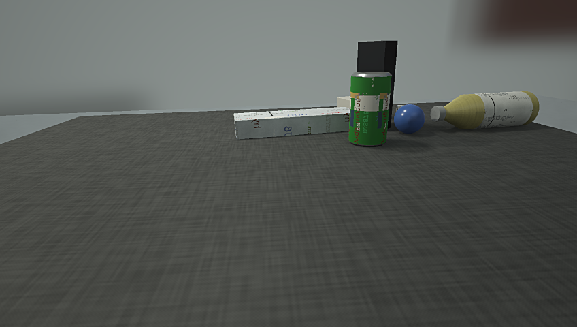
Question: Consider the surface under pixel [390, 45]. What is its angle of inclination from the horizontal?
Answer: 90°

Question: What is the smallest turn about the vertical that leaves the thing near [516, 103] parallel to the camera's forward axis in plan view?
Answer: 81°

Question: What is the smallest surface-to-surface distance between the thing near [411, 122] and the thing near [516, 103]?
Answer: 0.027m

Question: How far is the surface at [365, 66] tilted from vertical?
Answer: 0°

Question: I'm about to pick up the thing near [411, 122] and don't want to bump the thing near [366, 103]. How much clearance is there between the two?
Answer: 0.052m

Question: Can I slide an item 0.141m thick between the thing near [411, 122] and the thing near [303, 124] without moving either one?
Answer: No

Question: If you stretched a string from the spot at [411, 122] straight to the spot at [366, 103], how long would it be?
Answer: 0.129m

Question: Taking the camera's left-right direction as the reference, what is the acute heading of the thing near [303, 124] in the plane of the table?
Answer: 11°

